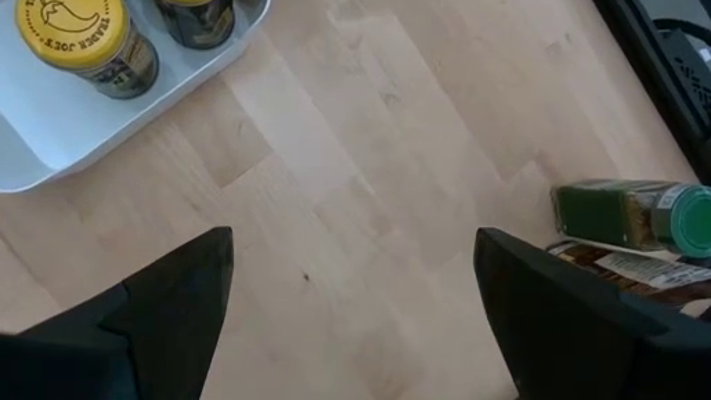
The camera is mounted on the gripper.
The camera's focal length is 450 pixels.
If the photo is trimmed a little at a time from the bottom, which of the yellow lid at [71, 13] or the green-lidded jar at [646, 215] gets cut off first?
the green-lidded jar

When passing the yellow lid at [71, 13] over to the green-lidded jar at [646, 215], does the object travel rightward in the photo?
yes

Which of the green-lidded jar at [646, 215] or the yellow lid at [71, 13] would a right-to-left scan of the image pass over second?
the yellow lid

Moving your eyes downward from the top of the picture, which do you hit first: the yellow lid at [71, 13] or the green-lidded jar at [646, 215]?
the yellow lid

